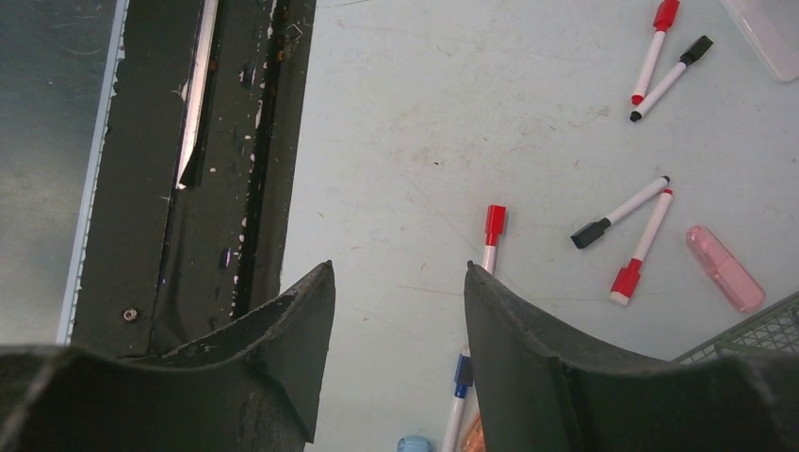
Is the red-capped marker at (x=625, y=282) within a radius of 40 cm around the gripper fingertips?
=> Yes.
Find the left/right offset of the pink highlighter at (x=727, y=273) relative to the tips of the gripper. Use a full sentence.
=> The left-right offset of the pink highlighter at (x=727, y=273) with respect to the end effector is 28.2 cm right.
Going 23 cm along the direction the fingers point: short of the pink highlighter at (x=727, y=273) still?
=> No.
